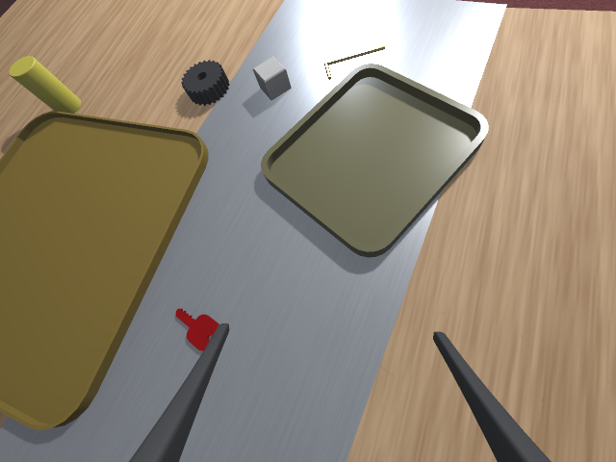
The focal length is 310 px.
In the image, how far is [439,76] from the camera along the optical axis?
0.317 metres

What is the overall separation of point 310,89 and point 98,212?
261 mm

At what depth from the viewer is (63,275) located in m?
0.304

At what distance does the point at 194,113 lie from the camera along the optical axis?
364mm

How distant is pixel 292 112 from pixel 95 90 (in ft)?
0.932

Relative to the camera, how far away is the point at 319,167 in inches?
11.71

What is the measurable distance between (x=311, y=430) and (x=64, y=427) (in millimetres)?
201

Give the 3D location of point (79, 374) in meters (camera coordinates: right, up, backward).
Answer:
(-0.192, -0.121, -0.262)

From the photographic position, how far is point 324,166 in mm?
297

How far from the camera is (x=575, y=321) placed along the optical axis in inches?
8.46

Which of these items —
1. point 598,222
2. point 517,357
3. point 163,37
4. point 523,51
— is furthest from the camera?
point 163,37

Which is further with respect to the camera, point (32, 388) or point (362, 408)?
point (32, 388)

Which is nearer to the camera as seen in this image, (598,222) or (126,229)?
(598,222)

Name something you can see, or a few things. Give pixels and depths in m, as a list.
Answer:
- block (272, 78): 0.325 m
- tray (373, 156): 0.291 m
- hex key (350, 57): 0.347 m
- cylinder (44, 85): 0.367 m
- gear (205, 83): 0.350 m

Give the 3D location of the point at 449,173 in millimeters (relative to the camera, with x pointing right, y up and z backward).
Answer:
(117, 47, -258)

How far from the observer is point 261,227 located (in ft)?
0.944

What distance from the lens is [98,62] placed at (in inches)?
17.33

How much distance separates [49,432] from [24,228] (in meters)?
0.211
